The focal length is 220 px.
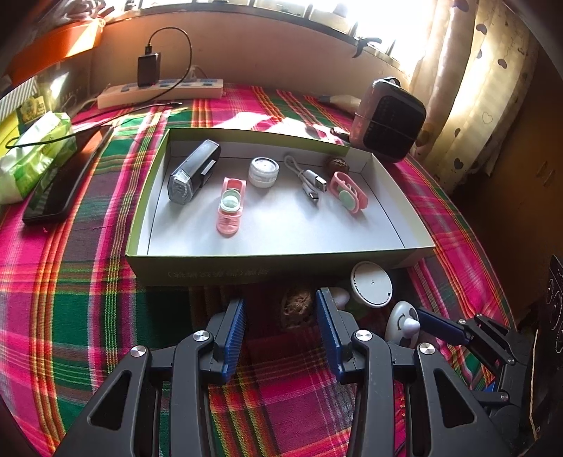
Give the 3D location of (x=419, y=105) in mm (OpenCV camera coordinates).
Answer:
(221, -212, 245)

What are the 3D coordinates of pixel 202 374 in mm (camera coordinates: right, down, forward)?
(-28, 49, 63)

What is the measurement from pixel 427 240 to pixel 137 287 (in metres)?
0.244

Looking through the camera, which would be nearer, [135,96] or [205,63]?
[135,96]

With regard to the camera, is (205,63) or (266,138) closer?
(266,138)

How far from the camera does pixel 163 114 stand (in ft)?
0.832

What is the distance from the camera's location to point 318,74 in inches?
17.79

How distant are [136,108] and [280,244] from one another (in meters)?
0.347

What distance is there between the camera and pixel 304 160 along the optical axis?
237 millimetres

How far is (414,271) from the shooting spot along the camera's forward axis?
0.193 m

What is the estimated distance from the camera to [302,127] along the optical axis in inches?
12.50

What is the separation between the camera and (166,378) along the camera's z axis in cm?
6.2

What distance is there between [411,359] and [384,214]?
7.70 inches

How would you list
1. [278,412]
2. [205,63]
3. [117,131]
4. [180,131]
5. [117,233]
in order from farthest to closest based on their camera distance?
[205,63] > [117,131] > [180,131] > [117,233] > [278,412]

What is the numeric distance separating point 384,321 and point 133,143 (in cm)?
31.9

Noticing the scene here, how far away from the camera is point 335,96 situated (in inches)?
17.89

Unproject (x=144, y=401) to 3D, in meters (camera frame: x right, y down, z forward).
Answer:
(-0.044, 0.052, 0.044)

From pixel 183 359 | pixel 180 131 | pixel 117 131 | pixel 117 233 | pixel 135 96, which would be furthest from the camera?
pixel 135 96

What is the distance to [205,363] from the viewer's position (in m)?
0.067

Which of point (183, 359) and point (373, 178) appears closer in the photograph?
point (183, 359)

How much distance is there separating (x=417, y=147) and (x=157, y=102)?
58.4 centimetres

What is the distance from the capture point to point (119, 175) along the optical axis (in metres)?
0.165

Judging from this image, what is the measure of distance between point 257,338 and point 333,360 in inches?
2.37
